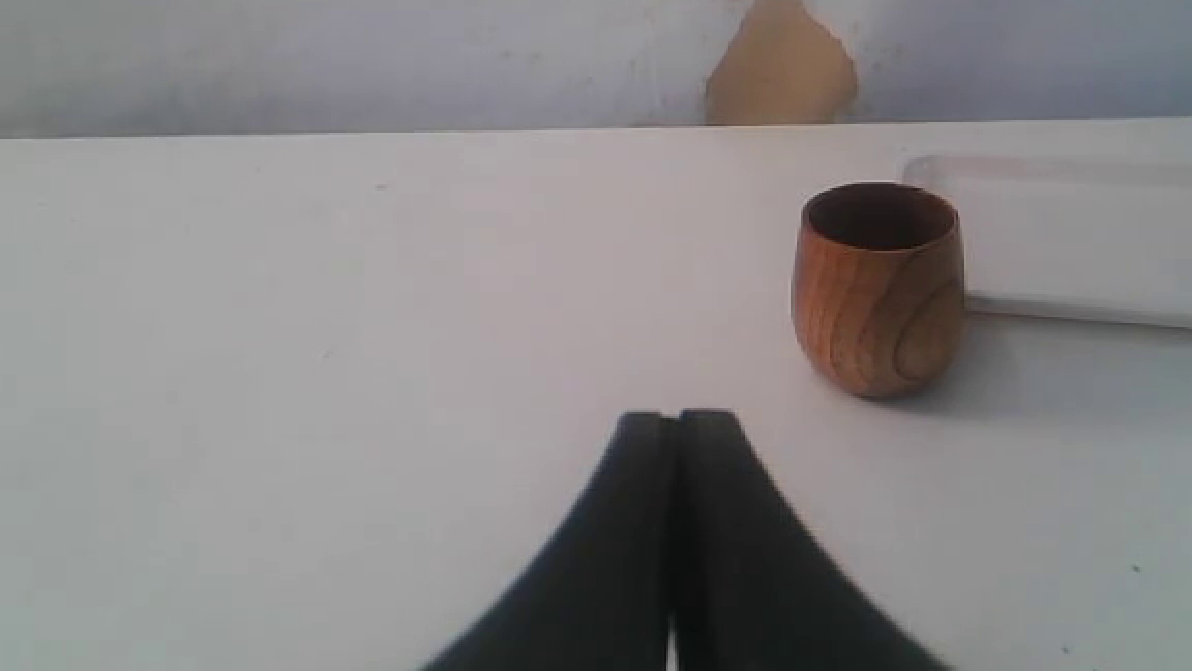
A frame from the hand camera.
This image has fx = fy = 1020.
(1) With the gripper opened to 2.8 cm, will the wooden cup fit between the fingers? Write 1 for yes and 0 for no.
Solution: 0
(2) Which of the tray and the wooden cup is at the front, depth-wise?
Solution: The wooden cup.
(3) How far is the wooden cup at (880, 288) located from the tray at (1128, 245), in cm?
Solution: 20.7 cm.
